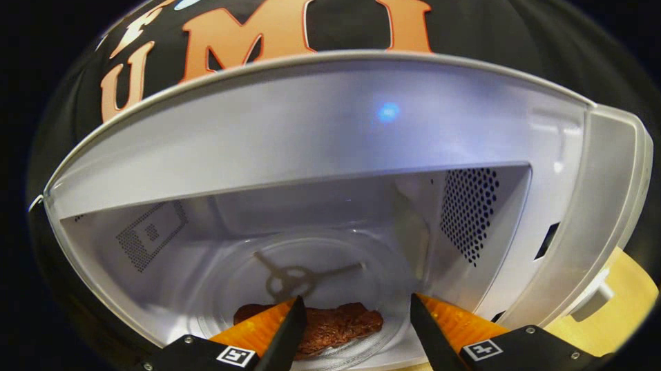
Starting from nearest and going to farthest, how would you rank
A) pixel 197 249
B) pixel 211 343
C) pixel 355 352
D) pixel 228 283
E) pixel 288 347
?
pixel 211 343
pixel 288 347
pixel 355 352
pixel 228 283
pixel 197 249

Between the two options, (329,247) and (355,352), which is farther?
(329,247)

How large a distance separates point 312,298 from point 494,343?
0.211 m

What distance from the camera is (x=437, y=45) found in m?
0.441

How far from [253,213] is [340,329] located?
254 millimetres

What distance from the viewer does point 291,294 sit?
0.771 ft

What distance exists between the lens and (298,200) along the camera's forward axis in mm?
347

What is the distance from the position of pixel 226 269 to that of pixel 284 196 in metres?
0.157

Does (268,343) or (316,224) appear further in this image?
(316,224)

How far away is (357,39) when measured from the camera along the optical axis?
429 mm

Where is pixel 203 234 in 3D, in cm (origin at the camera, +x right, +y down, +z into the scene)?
(-21.5, 8.7, 31.8)

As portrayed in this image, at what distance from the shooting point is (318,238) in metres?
0.325

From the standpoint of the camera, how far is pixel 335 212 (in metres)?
0.351

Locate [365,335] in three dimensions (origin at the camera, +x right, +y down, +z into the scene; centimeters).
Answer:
(2.8, 15.3, 15.4)

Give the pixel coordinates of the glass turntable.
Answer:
(234, 292)

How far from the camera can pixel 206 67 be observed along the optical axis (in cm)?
40.6

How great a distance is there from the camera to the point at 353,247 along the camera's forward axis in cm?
29.7

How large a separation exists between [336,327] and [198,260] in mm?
233

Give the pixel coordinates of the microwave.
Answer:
[323, 127]
